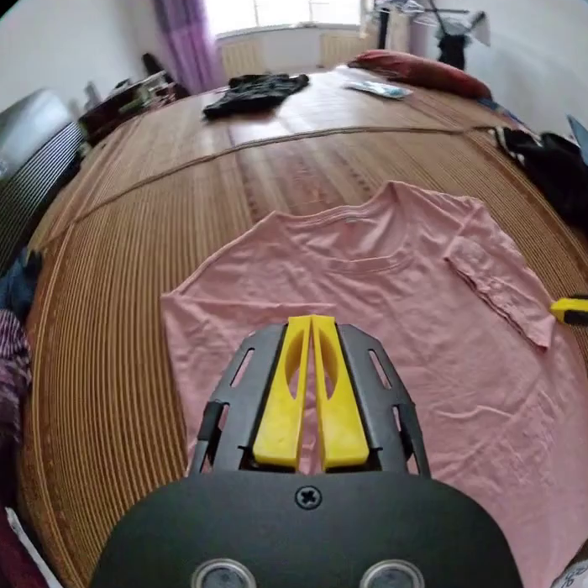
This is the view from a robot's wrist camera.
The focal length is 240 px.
Tell me how far it is between the surface at column 407, row 508 and the surface at column 313, row 519. I need it in inches. No need to be exact. -> 1 inch.
